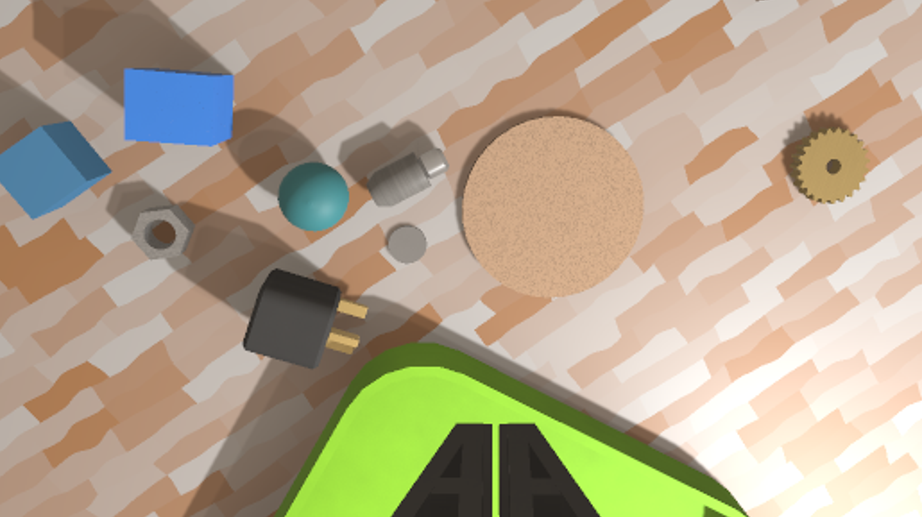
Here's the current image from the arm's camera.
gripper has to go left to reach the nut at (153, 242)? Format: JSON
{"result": true}
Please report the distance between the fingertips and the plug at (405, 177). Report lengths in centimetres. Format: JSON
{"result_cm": 29.0}
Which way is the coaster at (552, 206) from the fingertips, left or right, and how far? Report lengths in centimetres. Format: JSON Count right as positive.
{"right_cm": 3.3}
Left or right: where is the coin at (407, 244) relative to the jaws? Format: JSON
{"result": "left"}
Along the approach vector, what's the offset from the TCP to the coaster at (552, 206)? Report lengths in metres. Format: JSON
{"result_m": 0.301}
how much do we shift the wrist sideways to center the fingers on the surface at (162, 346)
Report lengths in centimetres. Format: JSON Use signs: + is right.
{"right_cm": -18.5}
